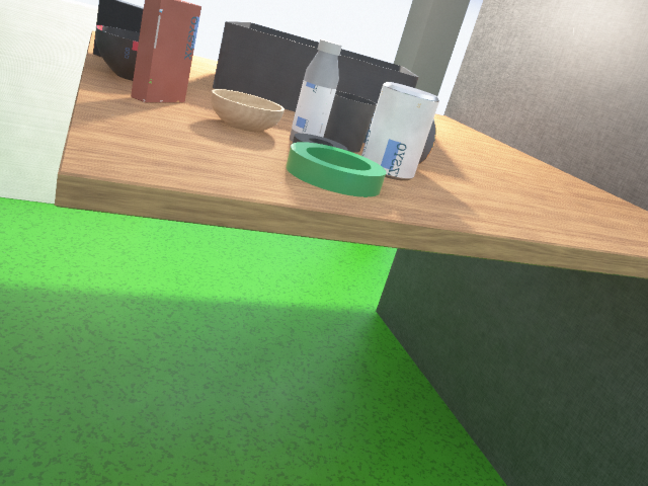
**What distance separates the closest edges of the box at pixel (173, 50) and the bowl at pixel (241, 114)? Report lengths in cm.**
5.7 cm.

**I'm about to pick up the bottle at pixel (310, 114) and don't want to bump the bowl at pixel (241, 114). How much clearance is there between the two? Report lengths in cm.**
1.6 cm.

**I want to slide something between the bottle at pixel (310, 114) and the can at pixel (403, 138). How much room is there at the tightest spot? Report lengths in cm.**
6.2 cm.

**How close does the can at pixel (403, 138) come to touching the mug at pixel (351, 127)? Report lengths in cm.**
3.9 cm.

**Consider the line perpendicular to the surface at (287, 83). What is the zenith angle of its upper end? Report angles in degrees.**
90 degrees.

